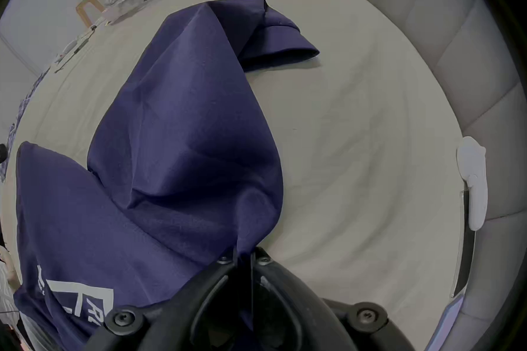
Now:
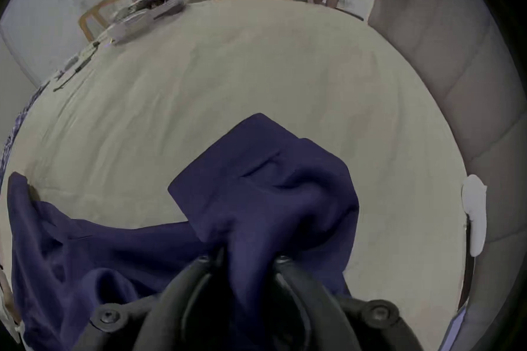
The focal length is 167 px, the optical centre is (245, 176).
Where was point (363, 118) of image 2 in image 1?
[328, 53]
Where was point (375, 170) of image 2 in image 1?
[337, 101]
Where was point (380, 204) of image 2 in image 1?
[341, 141]
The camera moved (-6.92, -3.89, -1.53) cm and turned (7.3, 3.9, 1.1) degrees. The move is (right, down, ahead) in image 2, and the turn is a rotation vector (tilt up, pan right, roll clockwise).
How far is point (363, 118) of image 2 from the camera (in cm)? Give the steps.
Same point in image 1: (328, 53)
Lens distortion: too large to triangulate
Depth ≈ 16.0 cm
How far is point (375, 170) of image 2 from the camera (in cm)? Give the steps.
Same point in image 1: (337, 101)
Lens distortion: too large to triangulate
Depth ≈ 13.6 cm
